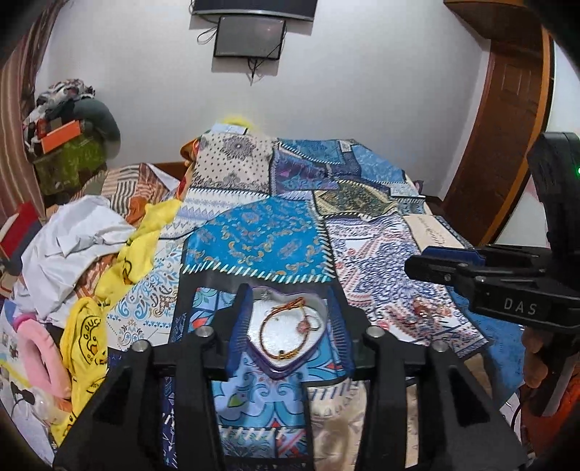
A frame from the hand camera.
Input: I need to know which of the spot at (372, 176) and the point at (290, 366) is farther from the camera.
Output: The spot at (372, 176)
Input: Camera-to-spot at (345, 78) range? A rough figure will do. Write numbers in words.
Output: Forty-seven inches
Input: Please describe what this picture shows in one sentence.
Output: The picture shows a bedroom in which black robotic gripper parts extend over a bed with a blue and white patchwork cover, with a round container on it and assorted fabrics piled along the left side.
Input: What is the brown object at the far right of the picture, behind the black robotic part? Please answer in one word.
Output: Door
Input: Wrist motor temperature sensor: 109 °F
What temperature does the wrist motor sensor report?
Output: 109 °F
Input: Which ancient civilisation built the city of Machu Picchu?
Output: The Inca civilisation
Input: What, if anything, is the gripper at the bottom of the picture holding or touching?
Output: A round, dark-rimmed container
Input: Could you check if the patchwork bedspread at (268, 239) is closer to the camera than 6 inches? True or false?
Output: False
